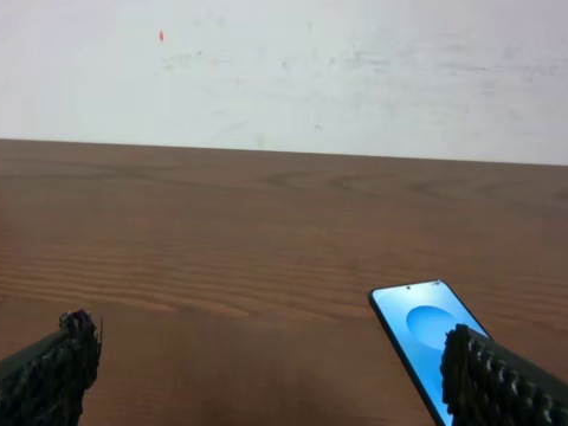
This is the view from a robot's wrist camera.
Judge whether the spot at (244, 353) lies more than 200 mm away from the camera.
yes
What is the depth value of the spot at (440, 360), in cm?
28.6 cm
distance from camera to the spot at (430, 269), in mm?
387 mm
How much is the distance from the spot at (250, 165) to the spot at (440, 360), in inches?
15.0 in
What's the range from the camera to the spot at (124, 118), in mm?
603 mm
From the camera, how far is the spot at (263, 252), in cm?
39.7 cm
